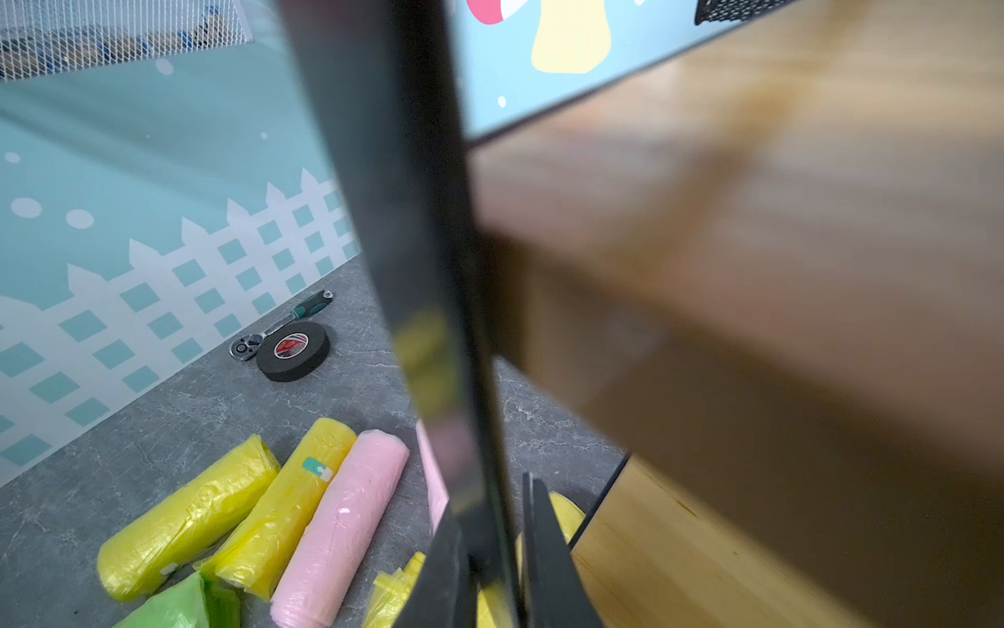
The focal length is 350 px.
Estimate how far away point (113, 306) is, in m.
0.452
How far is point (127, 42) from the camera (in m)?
0.300
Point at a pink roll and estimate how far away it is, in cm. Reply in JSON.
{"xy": [336, 539], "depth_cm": 29.2}
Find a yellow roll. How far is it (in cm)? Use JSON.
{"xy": [165, 539], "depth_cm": 29.6}
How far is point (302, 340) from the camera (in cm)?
48.3
